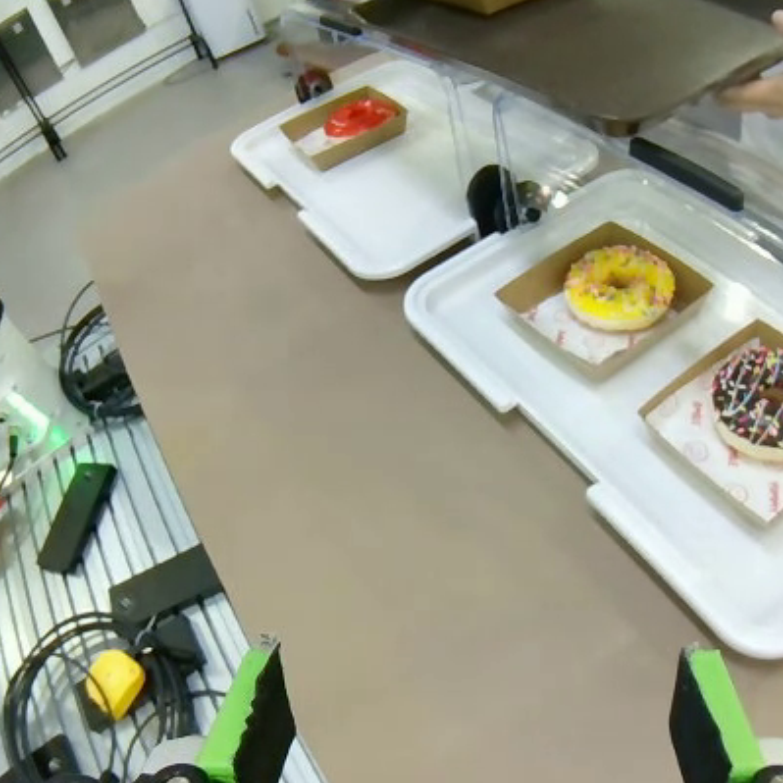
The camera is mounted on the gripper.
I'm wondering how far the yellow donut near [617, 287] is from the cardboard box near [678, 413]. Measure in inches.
It's about 5.5 in.
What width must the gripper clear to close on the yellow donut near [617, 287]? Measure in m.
The yellow donut near [617, 287]: about 0.093 m.
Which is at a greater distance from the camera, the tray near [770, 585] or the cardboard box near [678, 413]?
The cardboard box is the more distant one.
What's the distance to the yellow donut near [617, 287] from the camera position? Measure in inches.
The depth is 23.1 in.
